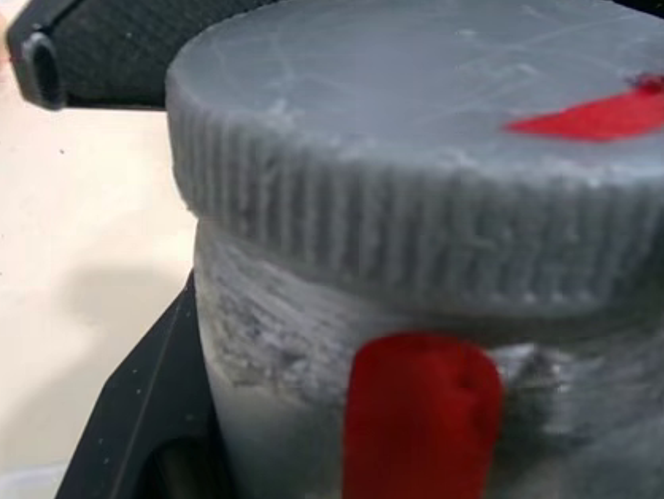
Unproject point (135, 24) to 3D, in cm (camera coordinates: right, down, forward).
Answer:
(-2.1, -2.4, 6.5)

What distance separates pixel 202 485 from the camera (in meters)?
0.063

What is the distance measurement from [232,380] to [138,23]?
0.126ft

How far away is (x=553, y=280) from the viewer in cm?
5.2

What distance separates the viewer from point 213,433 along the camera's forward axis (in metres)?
0.063

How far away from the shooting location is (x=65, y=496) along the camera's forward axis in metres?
0.058

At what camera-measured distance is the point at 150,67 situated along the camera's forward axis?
0.226ft

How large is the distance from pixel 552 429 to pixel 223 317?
0.031 metres

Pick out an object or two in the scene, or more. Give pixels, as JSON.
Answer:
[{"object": "jar", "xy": [459, 466]}]

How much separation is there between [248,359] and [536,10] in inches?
1.84

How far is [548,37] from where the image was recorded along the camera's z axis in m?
0.060

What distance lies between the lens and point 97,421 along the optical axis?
6.4 cm

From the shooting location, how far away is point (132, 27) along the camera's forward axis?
6.5 cm

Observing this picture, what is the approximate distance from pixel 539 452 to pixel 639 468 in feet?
0.034

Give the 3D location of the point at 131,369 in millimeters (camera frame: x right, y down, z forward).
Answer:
(-21, 13, 69)
